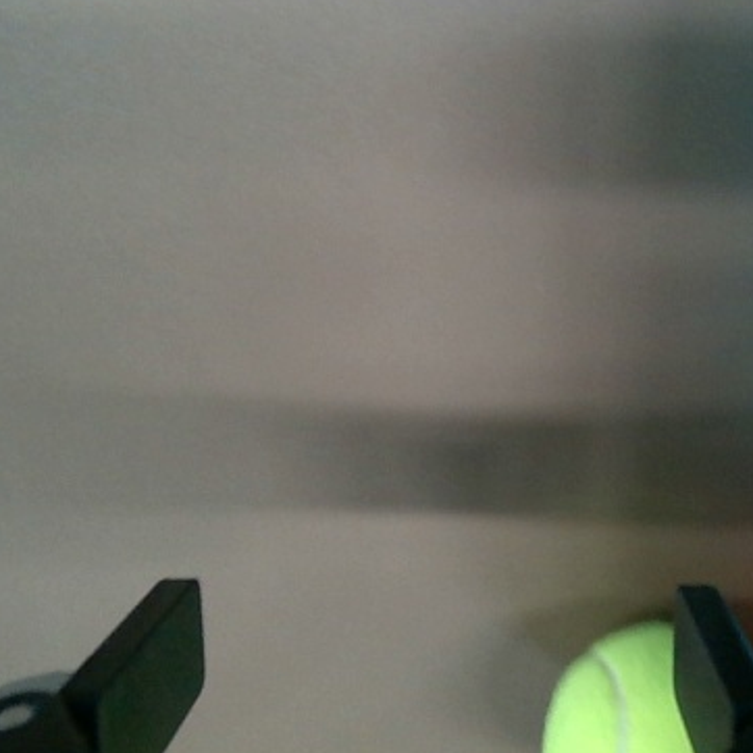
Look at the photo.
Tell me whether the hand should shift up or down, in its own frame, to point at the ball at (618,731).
Down.
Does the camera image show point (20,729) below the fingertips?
Yes.
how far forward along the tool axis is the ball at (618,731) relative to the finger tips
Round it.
About 0.02 meters.
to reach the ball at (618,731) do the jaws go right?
Yes.
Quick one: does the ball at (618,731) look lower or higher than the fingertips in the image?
Lower.
